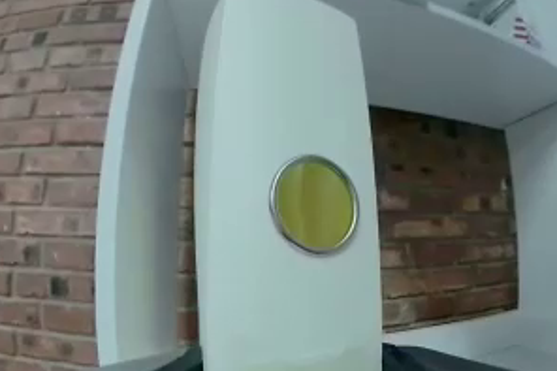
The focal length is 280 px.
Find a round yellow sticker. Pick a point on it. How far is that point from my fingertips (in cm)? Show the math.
Where the fingertips would meet: pixel (302, 339), depth: about 11.0 cm
Round yellow sticker: pixel (317, 202), depth: about 8.1 cm
Ahead = object depth - fingertip depth = 8.1 - 11.0 = -2.9 cm
Right of the fingertips: about 0.2 cm
Down from the fingertips: about -5.5 cm
Distance = sqrt(ahead^2 + right^2 + down^2) = sqrt((-2.9)^2 + 0.2^2 + (-5.5)^2) = 6.2 cm
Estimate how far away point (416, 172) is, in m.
0.58
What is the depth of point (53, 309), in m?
0.42
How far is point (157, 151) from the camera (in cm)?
28.3
